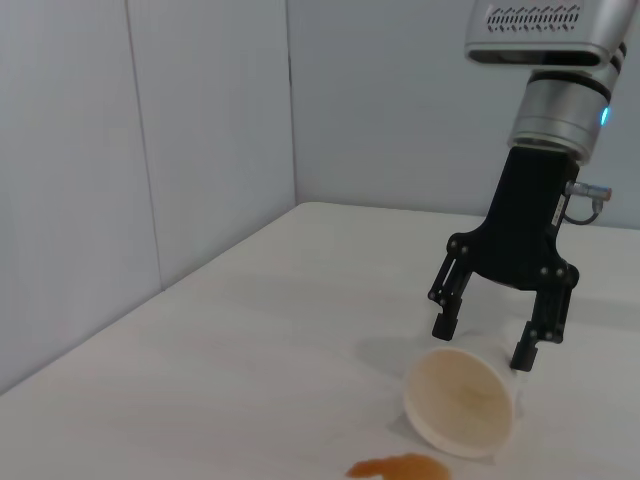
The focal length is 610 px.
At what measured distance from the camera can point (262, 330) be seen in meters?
0.57

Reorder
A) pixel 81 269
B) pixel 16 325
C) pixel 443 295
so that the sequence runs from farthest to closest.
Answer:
pixel 81 269 → pixel 16 325 → pixel 443 295

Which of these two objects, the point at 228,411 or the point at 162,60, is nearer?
the point at 228,411

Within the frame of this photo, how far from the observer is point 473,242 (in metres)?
0.41

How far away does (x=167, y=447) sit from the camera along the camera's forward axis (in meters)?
0.41

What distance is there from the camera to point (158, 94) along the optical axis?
2.070ft

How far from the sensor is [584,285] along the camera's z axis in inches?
26.26

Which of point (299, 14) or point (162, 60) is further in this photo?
point (299, 14)

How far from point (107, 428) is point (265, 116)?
53.7 cm

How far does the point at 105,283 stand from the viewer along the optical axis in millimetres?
583

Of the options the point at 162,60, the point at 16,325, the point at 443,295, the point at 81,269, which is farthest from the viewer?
the point at 162,60

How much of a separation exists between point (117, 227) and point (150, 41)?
0.19m

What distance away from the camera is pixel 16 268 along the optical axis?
48.5 centimetres

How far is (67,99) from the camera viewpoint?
0.52m

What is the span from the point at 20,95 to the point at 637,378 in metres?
0.53

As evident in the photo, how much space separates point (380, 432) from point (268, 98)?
0.57m

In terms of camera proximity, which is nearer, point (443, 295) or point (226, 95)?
point (443, 295)

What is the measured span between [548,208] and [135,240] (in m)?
0.40

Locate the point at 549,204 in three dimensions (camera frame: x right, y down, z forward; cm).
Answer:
(15.0, -2.4, 38.9)

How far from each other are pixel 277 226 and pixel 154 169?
26.9cm

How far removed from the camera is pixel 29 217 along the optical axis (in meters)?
0.49

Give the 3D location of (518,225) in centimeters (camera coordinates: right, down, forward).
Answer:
(13.3, -1.1, 39.7)

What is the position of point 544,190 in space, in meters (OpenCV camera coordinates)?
(0.147, -0.033, 0.391)
